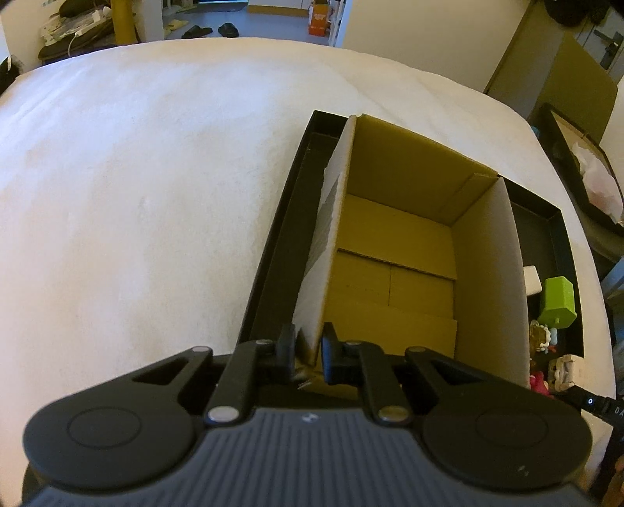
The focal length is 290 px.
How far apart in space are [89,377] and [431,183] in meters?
0.346

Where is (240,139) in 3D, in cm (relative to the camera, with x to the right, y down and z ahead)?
(-8.3, -14.8, 32.6)

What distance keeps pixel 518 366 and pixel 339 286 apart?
150 mm

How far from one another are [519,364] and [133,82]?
64.7 centimetres

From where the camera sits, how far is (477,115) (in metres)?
0.476

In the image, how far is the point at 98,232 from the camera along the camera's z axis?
0.791 feet

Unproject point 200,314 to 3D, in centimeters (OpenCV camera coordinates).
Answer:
(-8.8, 4.3, 22.3)

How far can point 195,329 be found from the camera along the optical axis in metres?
0.216

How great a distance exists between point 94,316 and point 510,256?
0.351 metres

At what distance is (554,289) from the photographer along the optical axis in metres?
0.253

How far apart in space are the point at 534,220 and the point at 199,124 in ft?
1.651

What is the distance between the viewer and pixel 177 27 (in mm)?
1495

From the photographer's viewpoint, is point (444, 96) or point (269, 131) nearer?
point (269, 131)

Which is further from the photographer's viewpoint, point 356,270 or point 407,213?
point 407,213

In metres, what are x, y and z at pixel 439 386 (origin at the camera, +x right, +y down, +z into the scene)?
(0.036, 0.034, 0.069)

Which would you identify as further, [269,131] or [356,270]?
[269,131]

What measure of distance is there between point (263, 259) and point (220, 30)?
2074 mm

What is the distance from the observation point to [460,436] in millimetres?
47

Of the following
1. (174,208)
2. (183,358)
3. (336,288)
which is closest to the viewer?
(183,358)

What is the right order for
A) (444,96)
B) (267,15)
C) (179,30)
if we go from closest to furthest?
1. (444,96)
2. (179,30)
3. (267,15)

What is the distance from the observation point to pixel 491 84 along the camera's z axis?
4.010ft

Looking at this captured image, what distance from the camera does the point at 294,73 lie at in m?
0.432

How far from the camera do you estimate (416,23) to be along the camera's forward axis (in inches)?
40.59
